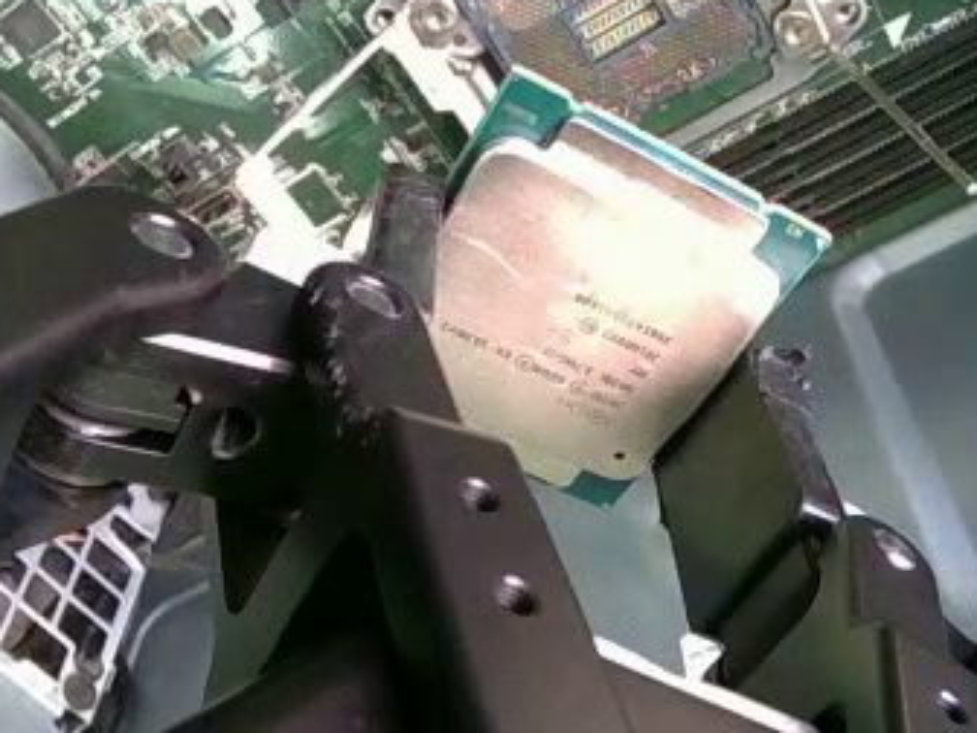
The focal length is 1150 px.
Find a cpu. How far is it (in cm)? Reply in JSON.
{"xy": [617, 341], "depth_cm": 14.9}
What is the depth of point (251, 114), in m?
0.290
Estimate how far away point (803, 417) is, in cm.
14.4
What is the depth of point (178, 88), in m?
0.286
